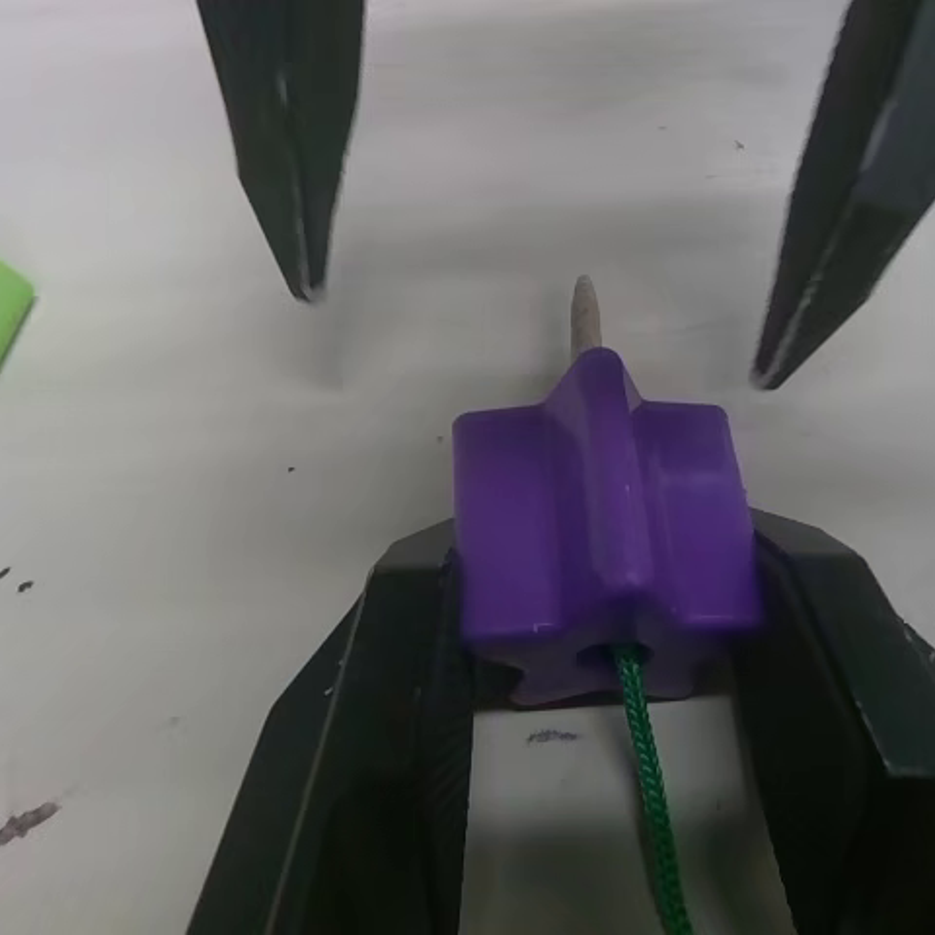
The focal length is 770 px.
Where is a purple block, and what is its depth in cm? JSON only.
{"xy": [604, 530], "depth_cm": 7.2}
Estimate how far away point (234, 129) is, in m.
0.089
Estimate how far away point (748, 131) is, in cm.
16.3
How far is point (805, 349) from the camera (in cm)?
9.6
